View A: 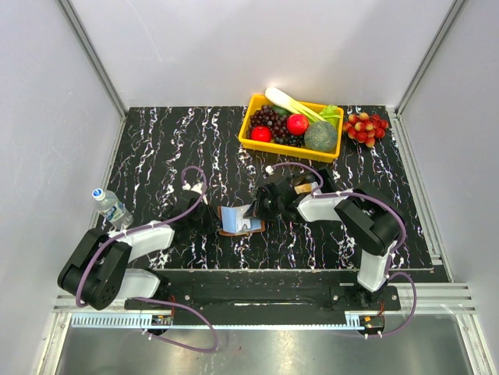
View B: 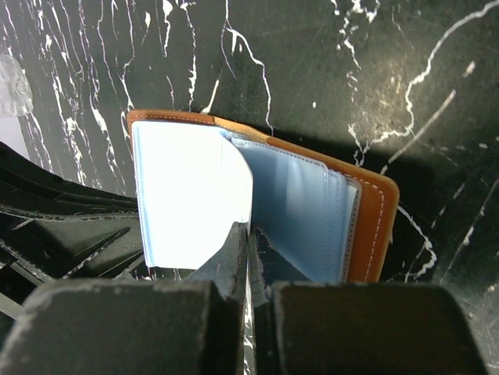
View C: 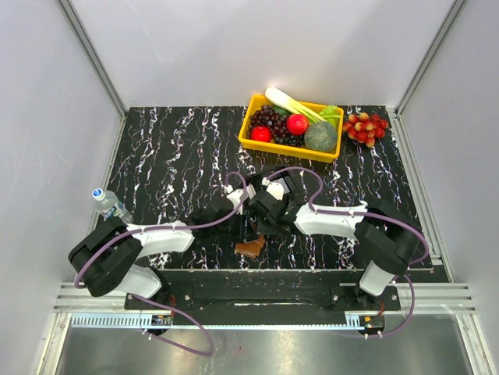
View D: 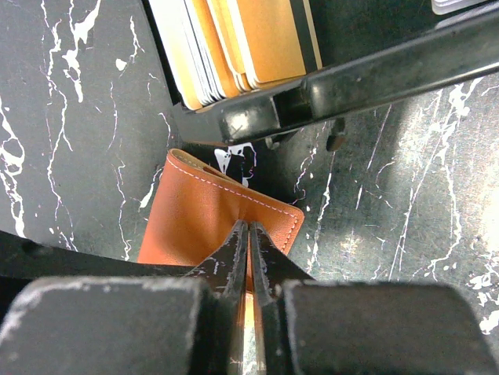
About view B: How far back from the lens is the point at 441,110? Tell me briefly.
The point at 441,110 sits 0.090 m from the camera.

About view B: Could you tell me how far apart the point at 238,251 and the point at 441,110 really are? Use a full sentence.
The estimated distance from the point at 441,110 to the point at 238,251 is 0.076 m.

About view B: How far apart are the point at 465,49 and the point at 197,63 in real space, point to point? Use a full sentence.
The 3D distance between the point at 465,49 and the point at 197,63 comes to 0.117 m.

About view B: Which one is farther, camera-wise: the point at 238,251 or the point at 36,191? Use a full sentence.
Comparing the point at 238,251 with the point at 36,191, the object at greater depth is the point at 36,191.

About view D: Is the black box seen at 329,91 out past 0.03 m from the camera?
Yes

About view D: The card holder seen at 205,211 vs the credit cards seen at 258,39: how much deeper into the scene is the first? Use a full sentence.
Relative to the credit cards seen at 258,39, the card holder seen at 205,211 is further back by 0.067 m.

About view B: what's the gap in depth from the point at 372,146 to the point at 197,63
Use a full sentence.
The point at 197,63 is more remote from the camera than the point at 372,146 by 0.050 m.

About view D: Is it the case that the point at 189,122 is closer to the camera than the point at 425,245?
Yes

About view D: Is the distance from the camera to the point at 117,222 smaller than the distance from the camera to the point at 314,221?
No

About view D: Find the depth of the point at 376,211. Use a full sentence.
The point at 376,211 appears at a camera distance of 0.142 m.

